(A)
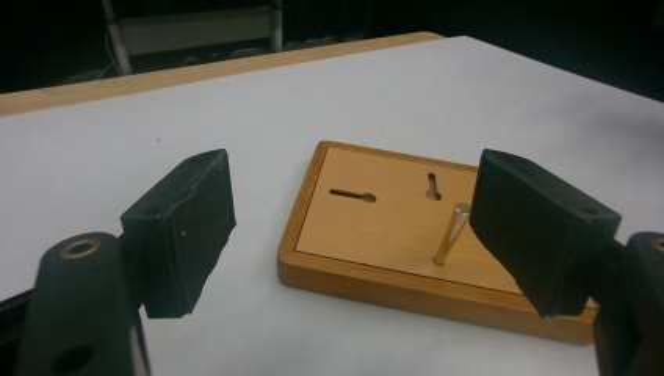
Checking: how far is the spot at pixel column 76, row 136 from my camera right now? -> 27.3 centimetres.
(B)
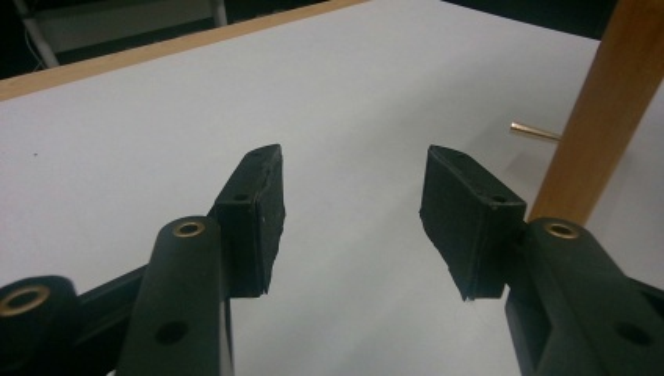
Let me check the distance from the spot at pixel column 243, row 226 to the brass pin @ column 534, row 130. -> I'd say 27.4 centimetres.
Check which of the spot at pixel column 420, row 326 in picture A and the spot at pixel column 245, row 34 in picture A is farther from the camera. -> I'd go with the spot at pixel column 245, row 34 in picture A.
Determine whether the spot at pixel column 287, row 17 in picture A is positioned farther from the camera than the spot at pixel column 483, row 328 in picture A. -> yes
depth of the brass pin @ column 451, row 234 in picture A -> That's 17.2 centimetres.
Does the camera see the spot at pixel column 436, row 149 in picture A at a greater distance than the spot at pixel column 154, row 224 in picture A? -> yes
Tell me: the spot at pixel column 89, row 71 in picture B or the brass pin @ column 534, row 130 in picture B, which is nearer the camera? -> The brass pin @ column 534, row 130 in picture B is nearer the lens.
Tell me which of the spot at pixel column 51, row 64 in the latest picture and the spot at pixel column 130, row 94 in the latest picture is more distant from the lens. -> It's the spot at pixel column 51, row 64 in the latest picture.
